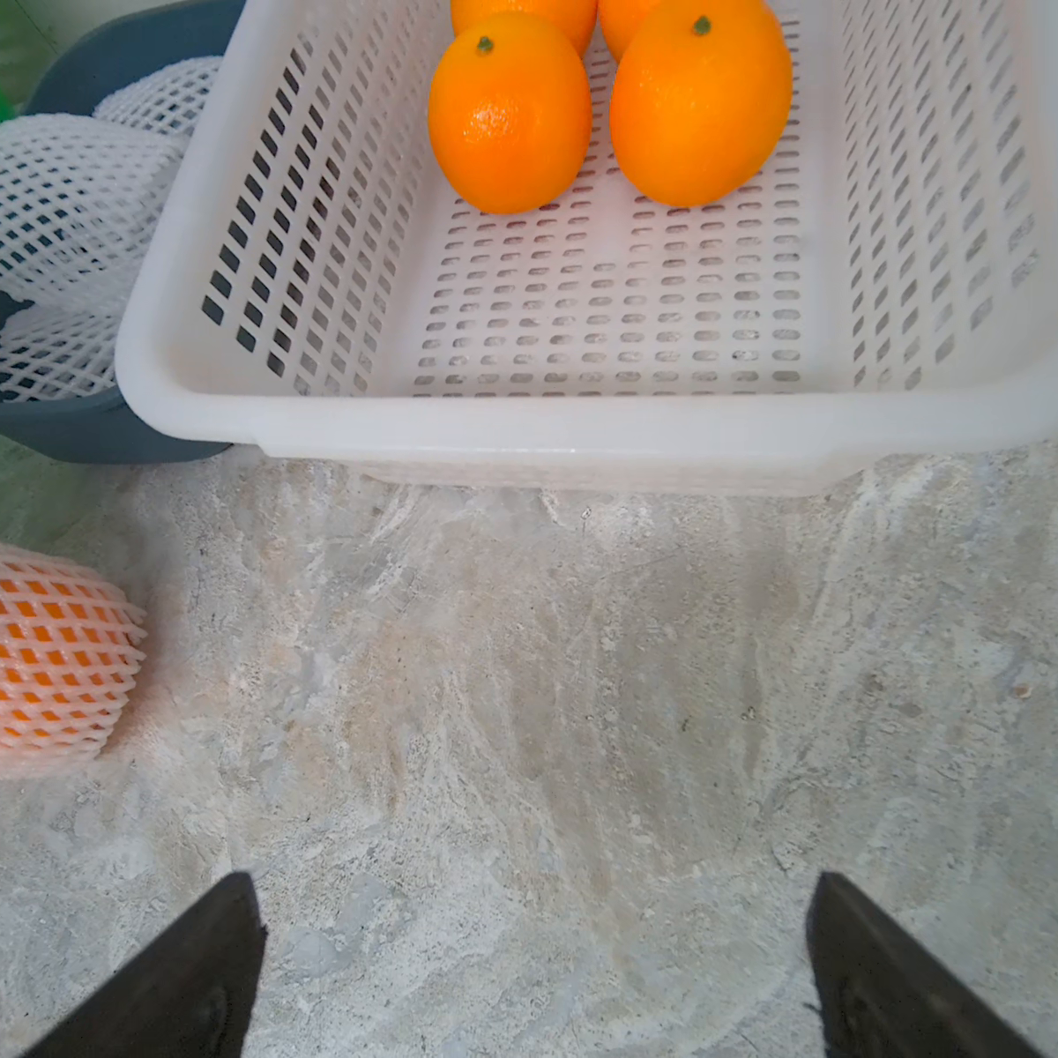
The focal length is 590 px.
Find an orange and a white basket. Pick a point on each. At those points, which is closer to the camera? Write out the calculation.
Orange: pixel (512, 97), depth ≈ 25.4 cm
White basket: pixel (918, 292), depth ≈ 19.1 cm
Depths: 19.1 < 25.4
Closer: white basket
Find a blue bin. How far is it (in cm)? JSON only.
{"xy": [89, 428], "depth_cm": 26.7}
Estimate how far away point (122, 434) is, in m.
0.269
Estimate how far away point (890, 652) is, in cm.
20.9
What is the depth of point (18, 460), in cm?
33.8
